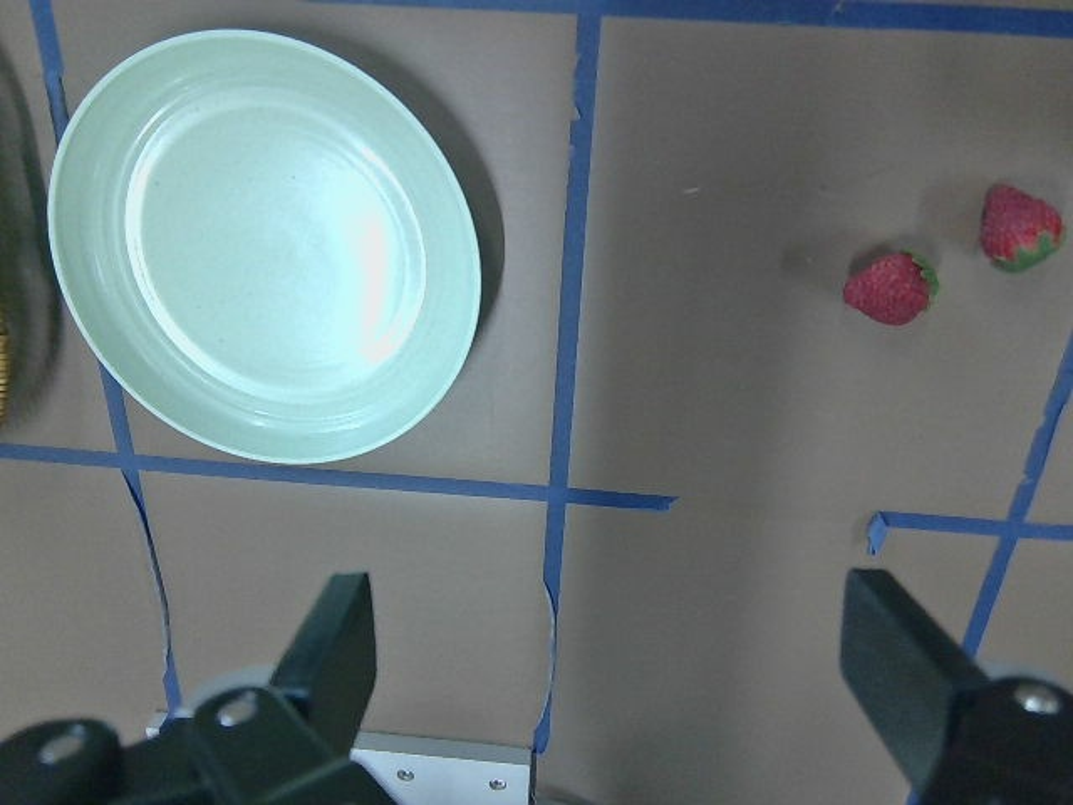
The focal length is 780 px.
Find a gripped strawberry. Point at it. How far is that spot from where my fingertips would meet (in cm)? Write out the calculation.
Where the fingertips would meet: at (605, 590), depth ≈ 15.9 cm
Gripped strawberry: at (896, 289), depth ≈ 33.1 cm
Forward = object depth − fingertip depth = 33.1 − 15.9 = 17.2 cm
Right of the fingertips ≈ 13.5 cm
Down from the fingertips ≈ -8.6 cm
Straight-line distance = √(forward² + right² + down²) = √(17.2² + 13.5² + (-8.6)²) = 23.5 cm
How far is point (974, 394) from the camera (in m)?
0.378
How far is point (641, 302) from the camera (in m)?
0.370
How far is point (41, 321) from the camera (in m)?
0.397
